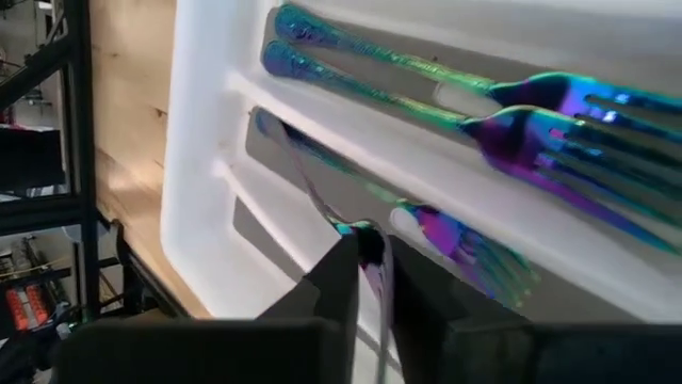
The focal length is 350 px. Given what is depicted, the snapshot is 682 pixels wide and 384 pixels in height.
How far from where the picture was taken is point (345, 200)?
0.184 metres

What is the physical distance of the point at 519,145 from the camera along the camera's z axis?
121mm

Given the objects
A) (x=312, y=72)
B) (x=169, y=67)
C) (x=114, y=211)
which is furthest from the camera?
(x=114, y=211)

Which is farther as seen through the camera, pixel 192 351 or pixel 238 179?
pixel 238 179

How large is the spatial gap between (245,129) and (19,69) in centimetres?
37.1

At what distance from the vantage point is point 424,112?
147 millimetres

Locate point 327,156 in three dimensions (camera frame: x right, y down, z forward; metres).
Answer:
(-0.006, -0.018, 0.189)

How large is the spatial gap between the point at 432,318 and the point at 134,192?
41.7 cm

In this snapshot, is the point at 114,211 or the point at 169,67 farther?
the point at 114,211

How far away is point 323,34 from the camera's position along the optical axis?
0.585 ft

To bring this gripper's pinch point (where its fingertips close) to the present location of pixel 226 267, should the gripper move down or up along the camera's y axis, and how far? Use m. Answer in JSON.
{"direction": "down", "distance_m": 0.034}

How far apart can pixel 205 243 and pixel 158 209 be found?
14.5 cm

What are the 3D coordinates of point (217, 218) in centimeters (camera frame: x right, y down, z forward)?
(-9.0, 2.1, 25.7)

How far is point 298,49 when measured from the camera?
192 millimetres

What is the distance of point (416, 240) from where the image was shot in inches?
6.24

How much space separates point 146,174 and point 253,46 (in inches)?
9.08

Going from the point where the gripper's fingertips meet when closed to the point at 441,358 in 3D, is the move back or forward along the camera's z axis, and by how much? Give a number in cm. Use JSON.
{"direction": "back", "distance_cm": 4.8}

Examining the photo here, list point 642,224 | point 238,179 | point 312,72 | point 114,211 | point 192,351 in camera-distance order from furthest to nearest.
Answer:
point 114,211 > point 238,179 > point 312,72 > point 642,224 > point 192,351

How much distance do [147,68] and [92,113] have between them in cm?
19.3

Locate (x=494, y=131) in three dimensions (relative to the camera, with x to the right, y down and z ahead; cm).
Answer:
(5.7, -2.1, 12.7)

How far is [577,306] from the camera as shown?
0.116m

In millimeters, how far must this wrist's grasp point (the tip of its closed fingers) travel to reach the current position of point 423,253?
56

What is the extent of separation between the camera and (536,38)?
0.115 meters

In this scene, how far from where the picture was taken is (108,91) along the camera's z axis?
0.414 meters

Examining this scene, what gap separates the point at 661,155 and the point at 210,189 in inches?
9.25

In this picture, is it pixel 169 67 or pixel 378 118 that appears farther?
pixel 169 67

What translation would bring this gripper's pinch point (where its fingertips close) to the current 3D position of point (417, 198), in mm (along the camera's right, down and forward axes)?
(24, -14, 43)
